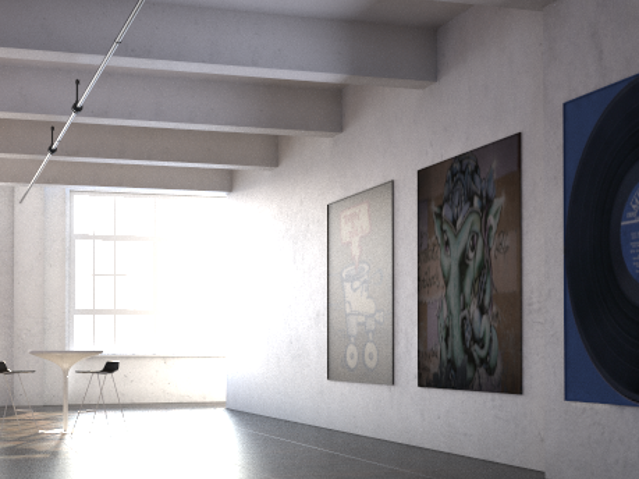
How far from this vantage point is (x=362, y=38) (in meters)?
11.5

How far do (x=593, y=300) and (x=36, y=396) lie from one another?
14901mm

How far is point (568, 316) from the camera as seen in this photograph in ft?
28.1

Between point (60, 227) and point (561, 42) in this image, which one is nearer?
point (561, 42)

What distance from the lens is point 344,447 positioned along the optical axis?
11805 millimetres

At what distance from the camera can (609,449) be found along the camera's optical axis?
314 inches

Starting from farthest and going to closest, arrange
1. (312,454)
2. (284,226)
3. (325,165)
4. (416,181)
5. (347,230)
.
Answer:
(284,226) > (325,165) > (347,230) > (416,181) > (312,454)

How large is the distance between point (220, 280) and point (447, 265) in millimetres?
11973

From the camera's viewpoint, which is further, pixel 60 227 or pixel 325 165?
pixel 60 227

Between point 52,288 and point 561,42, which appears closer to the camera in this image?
point 561,42

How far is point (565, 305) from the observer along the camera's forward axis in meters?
8.62

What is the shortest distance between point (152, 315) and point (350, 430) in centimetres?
922

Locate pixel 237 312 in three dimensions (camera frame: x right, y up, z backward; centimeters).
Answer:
(-128, -115, -1941)

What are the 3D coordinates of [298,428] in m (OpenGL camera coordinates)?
(-0.25, -2.27, -14.79)

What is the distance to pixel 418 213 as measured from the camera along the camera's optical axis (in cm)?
1204

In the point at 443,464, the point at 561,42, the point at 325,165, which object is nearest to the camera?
the point at 561,42

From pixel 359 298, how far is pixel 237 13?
3822 millimetres

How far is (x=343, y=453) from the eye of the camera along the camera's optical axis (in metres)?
11.2

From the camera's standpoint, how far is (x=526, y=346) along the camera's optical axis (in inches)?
382

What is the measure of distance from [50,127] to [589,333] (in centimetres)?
993

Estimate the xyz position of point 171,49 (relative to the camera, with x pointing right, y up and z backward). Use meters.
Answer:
(-1.28, 1.64, -10.99)

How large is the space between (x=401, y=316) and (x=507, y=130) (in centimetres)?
290

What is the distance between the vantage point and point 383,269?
42.5 ft
